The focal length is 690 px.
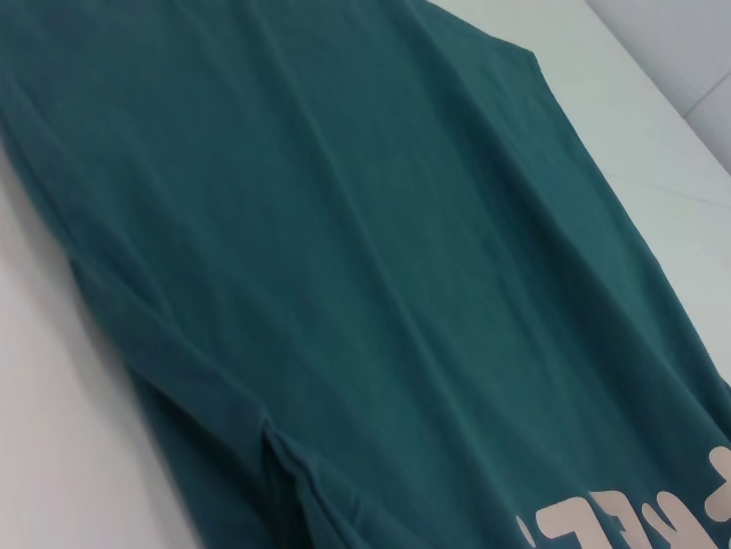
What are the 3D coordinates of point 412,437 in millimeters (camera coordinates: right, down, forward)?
(21, 63, 275)

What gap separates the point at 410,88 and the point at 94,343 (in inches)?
13.11

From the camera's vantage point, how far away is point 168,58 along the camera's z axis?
13.77 inches

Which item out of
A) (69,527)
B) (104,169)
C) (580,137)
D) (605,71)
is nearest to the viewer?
(69,527)

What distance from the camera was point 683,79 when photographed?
3.172ft

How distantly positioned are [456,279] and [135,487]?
21.0 centimetres

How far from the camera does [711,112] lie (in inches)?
36.93

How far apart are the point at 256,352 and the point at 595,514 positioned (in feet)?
0.552

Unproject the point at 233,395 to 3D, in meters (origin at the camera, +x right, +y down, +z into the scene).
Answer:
(-0.042, 0.039, 0.234)

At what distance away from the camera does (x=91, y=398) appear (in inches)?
8.49

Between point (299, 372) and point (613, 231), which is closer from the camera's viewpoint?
point (299, 372)

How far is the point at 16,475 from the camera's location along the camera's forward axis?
190 millimetres

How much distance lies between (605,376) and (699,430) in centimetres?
5.2

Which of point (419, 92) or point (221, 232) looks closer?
point (221, 232)

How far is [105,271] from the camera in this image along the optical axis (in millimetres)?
242

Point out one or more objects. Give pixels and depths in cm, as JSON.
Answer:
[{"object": "plain body cloth", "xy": [343, 229], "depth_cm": 34.1}]

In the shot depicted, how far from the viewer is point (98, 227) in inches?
9.99

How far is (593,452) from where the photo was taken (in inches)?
13.41
